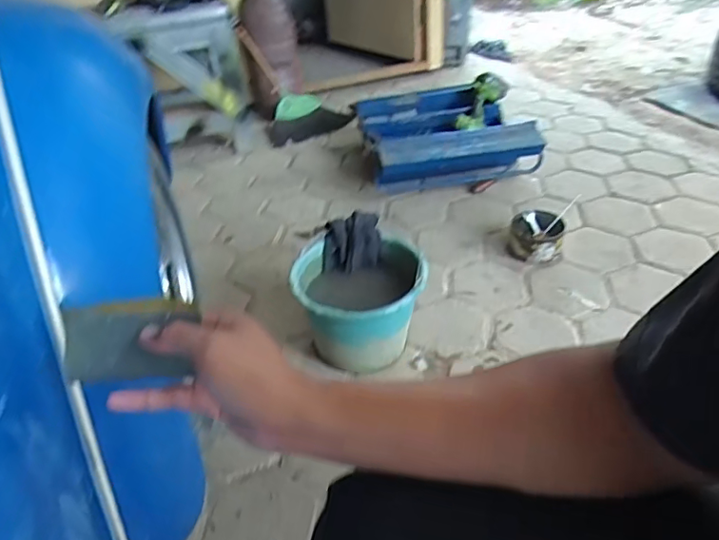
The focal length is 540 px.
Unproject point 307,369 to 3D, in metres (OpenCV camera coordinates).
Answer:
(-0.116, 0.222, 1.197)

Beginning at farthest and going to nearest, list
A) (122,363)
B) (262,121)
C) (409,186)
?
(262,121)
(409,186)
(122,363)

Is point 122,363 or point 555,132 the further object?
point 555,132

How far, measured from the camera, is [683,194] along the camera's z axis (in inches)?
63.88

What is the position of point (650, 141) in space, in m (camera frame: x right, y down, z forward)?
(1.060, -0.470, 1.955)

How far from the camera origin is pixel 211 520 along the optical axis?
3.043 ft

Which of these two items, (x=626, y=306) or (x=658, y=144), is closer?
(x=626, y=306)

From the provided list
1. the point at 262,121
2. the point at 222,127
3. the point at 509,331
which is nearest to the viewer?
the point at 509,331

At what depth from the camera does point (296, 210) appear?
6.111 feet

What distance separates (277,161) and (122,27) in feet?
2.20

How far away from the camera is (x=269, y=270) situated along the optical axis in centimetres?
149.3

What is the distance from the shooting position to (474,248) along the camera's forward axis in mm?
1533

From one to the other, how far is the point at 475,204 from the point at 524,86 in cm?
104.7

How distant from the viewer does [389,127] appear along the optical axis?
6.334 feet

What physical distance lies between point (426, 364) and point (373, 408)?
812 mm

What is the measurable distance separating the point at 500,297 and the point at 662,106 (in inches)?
57.49

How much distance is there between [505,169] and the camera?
1788 mm

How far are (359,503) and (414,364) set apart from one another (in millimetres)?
784

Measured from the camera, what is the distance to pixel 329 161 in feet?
6.59

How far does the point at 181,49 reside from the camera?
1.81m

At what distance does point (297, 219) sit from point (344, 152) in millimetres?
357

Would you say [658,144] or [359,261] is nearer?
[359,261]

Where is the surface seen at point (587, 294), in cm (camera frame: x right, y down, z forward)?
(56.6, 6.0, 133.3)
